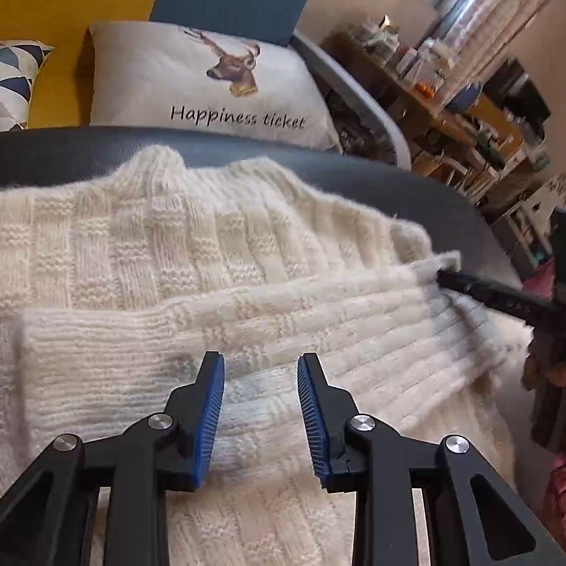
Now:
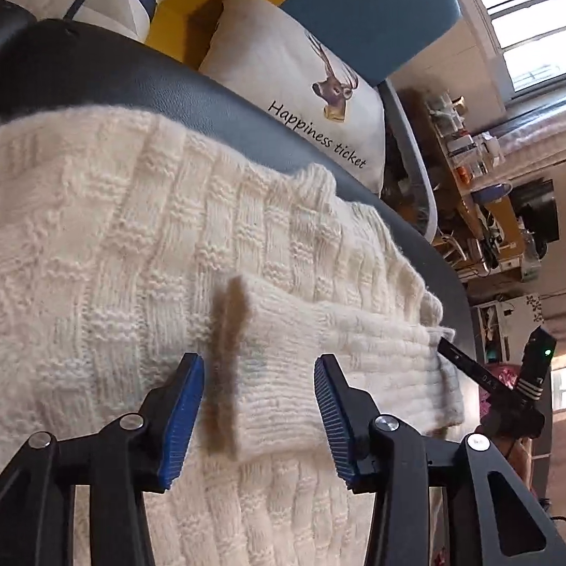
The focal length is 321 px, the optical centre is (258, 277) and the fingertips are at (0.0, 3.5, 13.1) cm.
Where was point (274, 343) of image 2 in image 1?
[74, 375]
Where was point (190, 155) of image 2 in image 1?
out of view
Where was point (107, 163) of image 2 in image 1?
out of view
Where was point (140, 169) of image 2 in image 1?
out of view
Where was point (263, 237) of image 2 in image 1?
[70, 258]
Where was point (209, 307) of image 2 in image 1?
[12, 355]
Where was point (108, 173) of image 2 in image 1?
out of view
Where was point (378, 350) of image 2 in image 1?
[303, 327]
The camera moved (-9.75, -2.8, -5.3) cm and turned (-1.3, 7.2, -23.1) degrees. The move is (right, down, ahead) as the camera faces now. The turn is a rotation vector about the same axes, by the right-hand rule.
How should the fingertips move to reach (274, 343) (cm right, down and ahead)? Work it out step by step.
In image 1: (74, 375)
Lens distortion: too large to triangulate
Depth ≈ 15.2 cm
Right of the camera = (x − centre x) × depth ÷ focal length = (274 − 258) × 15.2 ÷ 321 = 0.8 cm
Down from the camera = (y − centre y) × depth ÷ focal length = (343 − 277) × 15.2 ÷ 321 = 3.1 cm
Offset = (right, down, depth) − fingertips = (0.8, 3.1, 15.2) − (0.0, 3.5, 13.1) = (0.8, -0.4, 2.1) cm
Is that point where the fingertips would close? no
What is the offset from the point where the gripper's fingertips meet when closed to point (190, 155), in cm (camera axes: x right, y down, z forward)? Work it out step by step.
In image 1: out of view, so can't triangulate
Depth ≈ 14.4 cm
Right of the camera ≈ -3.2 cm
Down from the camera ≈ -5.8 cm
Offset = (right, down, depth) − fingertips = (-3.2, -5.8, 14.4) − (0.0, 3.5, 13.1) = (-3.2, -9.3, 1.3) cm
Is that point where the fingertips would close? no
